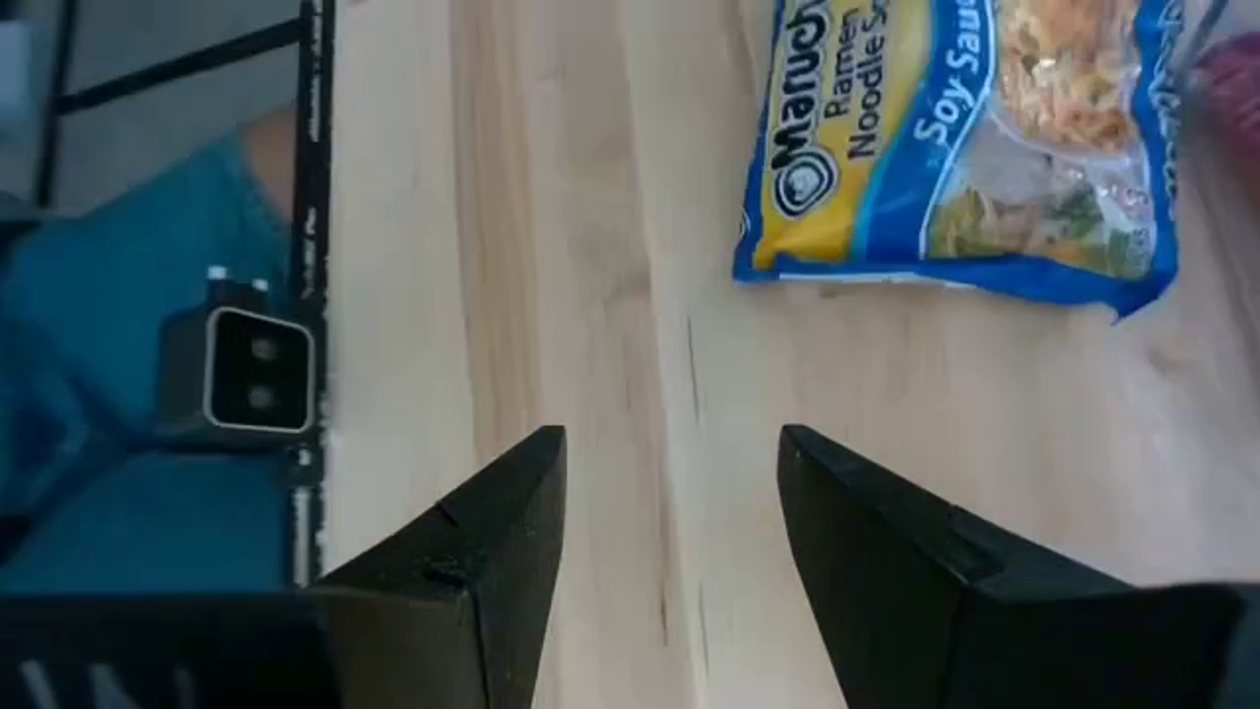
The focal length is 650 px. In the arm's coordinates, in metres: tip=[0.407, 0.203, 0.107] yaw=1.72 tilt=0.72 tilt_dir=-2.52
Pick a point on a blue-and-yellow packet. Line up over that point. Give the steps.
Blue-and-yellow packet: at (965, 160)
Where the gripper would land: (782, 490)
Gap right in the image ≈ 0.058 m
Gap up in the image ≈ 0.080 m
Image right, in the arm's axes = (cos(yaw), sin(yaw)) = (cos(1.72), sin(1.72)) = (-0.149, 0.989)
Image up, in the arm's axes = (-sin(yaw), cos(yaw)) = (-0.989, -0.149)
Move = gap right × image right + gap up × image up = 0.058 × (-0.149, 0.989) + 0.080 × (-0.989, -0.149) = (-0.088, 0.045) m
New position = tip + move = (0.407, 0.203) + (-0.088, 0.045) = (0.319, 0.248) m
Distance to move = √((-0.088)² + 0.045²) = 0.099 m
Lined up already (within 0.02 m)? 0.099 ≥ 0.02, so no
